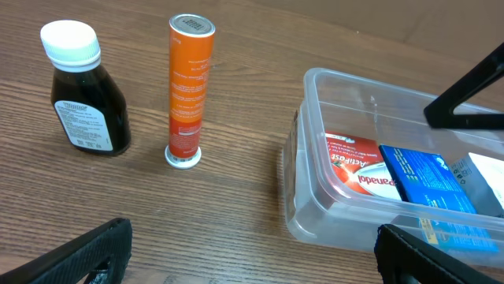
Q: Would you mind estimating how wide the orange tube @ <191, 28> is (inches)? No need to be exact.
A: 1 inch
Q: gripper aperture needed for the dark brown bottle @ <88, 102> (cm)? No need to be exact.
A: 5 centimetres
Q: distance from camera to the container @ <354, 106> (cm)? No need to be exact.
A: 25 centimetres
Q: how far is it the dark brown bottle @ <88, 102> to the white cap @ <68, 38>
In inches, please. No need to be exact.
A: 2 inches
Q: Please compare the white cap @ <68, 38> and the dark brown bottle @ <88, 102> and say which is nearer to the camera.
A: The white cap
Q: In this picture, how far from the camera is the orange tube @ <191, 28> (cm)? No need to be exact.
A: 15 centimetres
